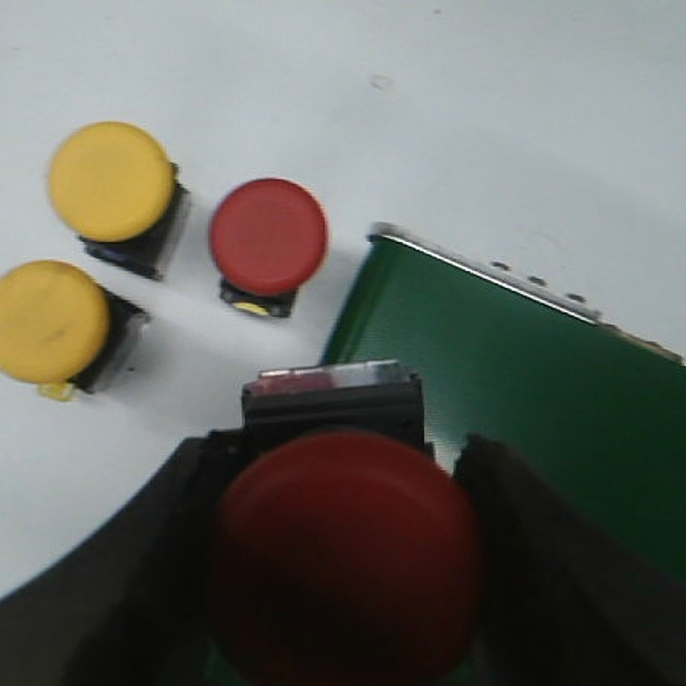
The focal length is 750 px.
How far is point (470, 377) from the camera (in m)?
0.245
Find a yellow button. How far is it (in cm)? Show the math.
Pixel: (112, 175)
Edges: (67, 138), (152, 223)
Size in pixels = sqrt((152 - 67)^2 + (223 - 138)^2) = 120 px
True size: about 3.7 cm
Distance from the camera = focal length * true size / size in pixels = 750 * 3.7 / 120 = 23.1 cm
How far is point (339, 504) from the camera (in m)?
0.101
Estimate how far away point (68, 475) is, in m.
0.297
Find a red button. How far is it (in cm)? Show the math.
Pixel: (268, 233)
Edges: (210, 236), (326, 236)
Size in pixels = 326 - 210 = 116 px
True size: about 3.7 cm
Distance from the camera = focal length * true size / size in pixels = 750 * 3.7 / 116 = 23.9 cm
